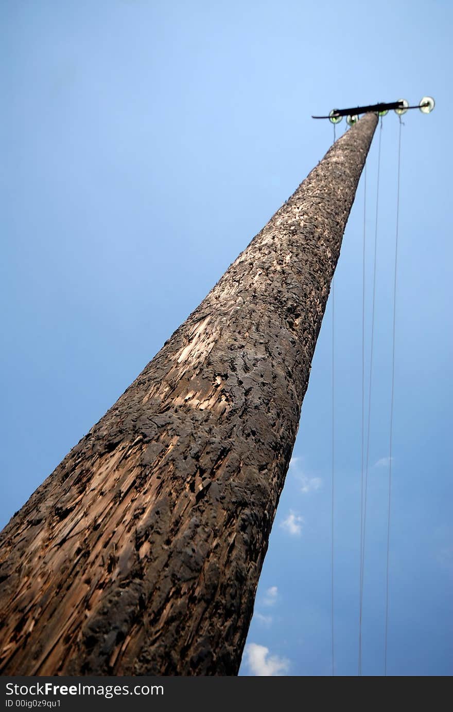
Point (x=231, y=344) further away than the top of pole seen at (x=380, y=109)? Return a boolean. False
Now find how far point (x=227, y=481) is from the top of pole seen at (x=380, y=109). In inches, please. 168.4 in.
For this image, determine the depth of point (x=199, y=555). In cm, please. 121.8 cm.
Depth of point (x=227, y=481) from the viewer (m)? 1.293 m.
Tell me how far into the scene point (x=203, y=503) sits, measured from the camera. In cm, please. 126.1 cm.
